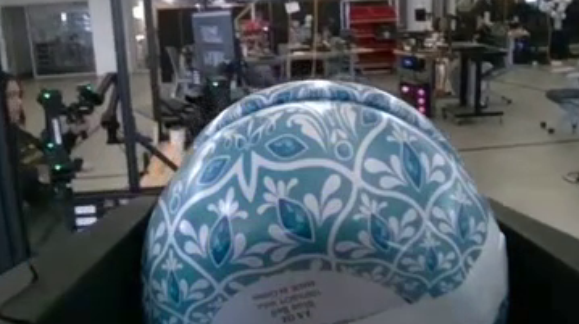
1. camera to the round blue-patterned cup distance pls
77 millimetres.
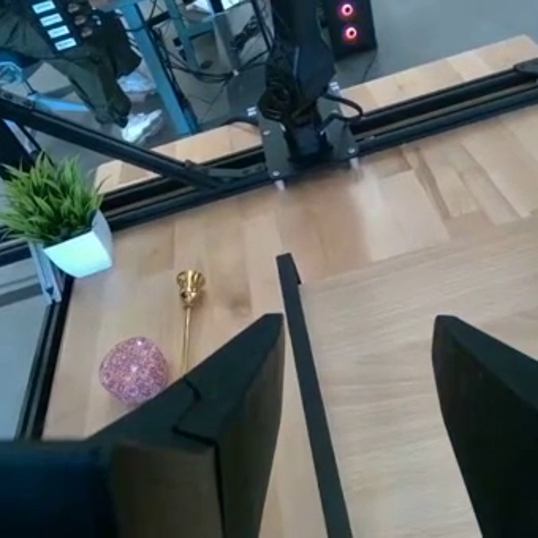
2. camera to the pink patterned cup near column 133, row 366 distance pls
505 millimetres.
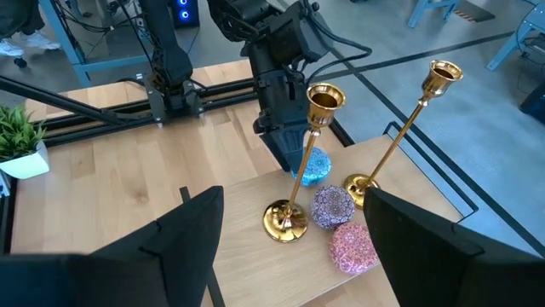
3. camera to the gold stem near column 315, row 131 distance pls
257 millimetres.
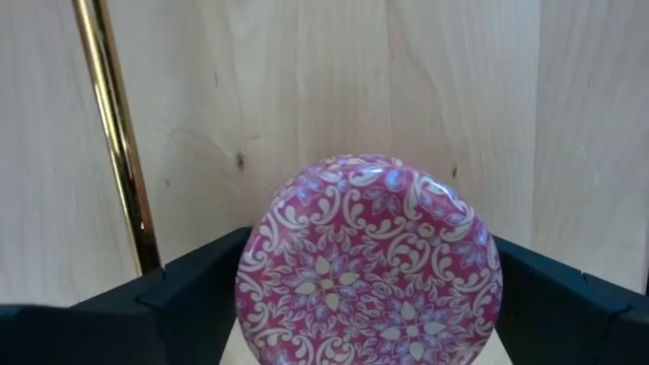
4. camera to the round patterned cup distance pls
71 millimetres.
